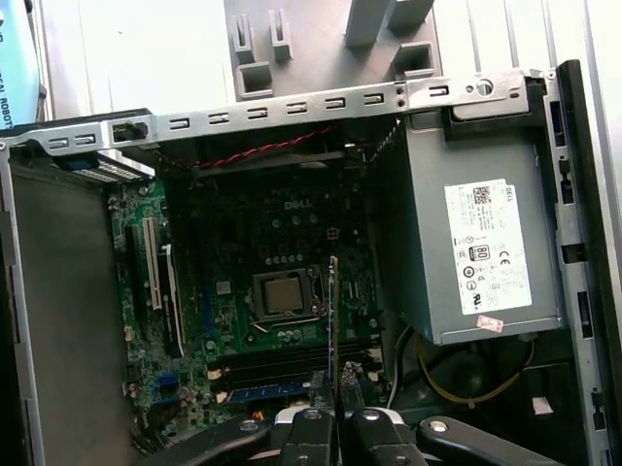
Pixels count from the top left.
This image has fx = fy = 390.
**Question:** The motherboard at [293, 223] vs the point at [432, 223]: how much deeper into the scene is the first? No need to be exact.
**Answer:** 0.14 metres

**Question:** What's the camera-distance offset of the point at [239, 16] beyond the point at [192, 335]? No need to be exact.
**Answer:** 0.06 metres

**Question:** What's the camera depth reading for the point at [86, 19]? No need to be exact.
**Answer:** 0.39 metres

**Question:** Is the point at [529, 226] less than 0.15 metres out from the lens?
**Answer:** no

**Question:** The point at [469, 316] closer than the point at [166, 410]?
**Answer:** yes

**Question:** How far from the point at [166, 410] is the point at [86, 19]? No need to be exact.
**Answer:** 0.40 metres

